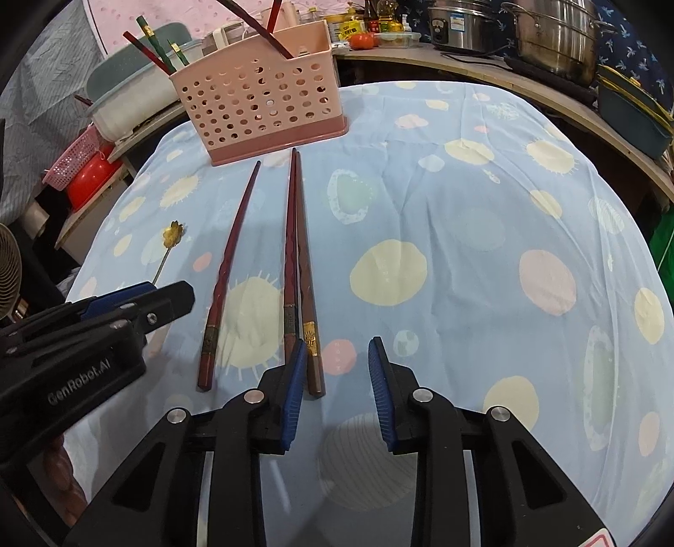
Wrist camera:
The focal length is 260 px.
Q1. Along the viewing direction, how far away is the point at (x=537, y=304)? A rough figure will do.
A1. Roughly 12cm from the viewpoint.

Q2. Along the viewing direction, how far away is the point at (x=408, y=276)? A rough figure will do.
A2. Roughly 15cm from the viewpoint.

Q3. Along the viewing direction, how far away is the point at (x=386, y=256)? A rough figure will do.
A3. Roughly 16cm from the viewpoint.

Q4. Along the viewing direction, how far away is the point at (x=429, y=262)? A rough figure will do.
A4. Roughly 15cm from the viewpoint.

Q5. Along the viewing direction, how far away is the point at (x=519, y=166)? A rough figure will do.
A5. Roughly 19cm from the viewpoint.

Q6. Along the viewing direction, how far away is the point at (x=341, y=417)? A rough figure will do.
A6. Roughly 11cm from the viewpoint.

